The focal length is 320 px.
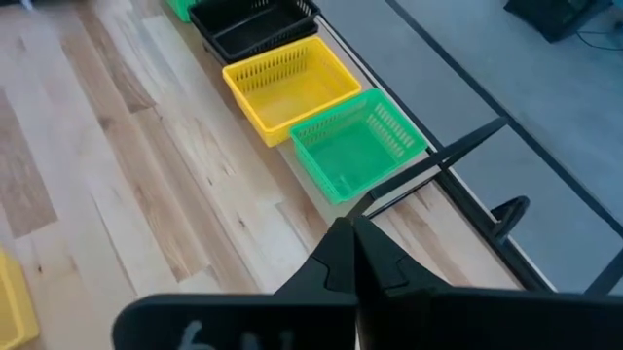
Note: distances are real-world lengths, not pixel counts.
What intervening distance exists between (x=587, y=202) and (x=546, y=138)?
40.9 cm

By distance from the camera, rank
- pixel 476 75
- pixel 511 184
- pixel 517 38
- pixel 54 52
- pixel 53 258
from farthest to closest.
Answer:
pixel 517 38, pixel 476 75, pixel 511 184, pixel 54 52, pixel 53 258

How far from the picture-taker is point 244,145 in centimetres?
48.6

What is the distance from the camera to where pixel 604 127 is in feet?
6.44

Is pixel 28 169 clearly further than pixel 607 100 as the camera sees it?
No

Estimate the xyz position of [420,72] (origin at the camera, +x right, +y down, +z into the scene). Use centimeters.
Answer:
(61.5, -61.3, 187.6)

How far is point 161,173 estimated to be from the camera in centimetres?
44.1

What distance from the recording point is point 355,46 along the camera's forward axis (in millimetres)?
1877

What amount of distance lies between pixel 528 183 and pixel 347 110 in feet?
5.32

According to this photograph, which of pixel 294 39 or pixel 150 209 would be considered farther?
pixel 294 39

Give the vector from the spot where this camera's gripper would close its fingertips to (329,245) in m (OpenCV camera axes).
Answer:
(-0.007, -0.001, -0.029)

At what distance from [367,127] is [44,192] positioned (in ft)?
1.46

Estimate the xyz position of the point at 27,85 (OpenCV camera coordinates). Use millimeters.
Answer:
(-429, -134, 464)

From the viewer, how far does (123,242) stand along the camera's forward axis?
392 millimetres

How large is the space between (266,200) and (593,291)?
172.9cm

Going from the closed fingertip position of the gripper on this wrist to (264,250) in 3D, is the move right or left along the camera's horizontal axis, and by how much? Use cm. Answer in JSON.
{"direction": "left", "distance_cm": 8.0}

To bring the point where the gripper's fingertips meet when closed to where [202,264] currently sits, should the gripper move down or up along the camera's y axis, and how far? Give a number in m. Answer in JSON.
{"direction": "down", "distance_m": 0.095}

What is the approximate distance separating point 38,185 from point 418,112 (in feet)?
5.42

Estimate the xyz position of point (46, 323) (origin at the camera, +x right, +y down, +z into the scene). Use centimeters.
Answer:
(-29.5, 16.2, 34.1)

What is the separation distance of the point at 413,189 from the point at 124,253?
0.40 meters

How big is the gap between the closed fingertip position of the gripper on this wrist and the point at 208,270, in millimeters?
338

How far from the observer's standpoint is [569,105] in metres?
2.00

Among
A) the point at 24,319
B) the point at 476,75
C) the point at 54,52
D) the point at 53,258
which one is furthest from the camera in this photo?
the point at 476,75

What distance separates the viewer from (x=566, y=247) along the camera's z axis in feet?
4.97

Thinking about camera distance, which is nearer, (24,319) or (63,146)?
(24,319)

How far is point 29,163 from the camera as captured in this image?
414 millimetres

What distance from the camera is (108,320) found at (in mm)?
353
